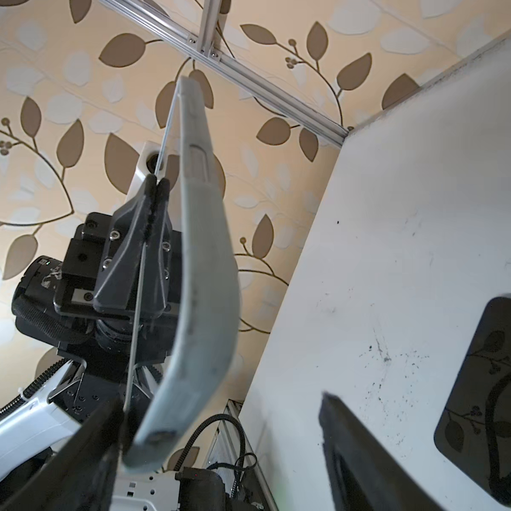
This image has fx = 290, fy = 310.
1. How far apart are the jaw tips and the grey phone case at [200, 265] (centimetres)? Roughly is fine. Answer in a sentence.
Measured at the fingertips, my distance to the grey phone case at [200, 265] is 6 cm.
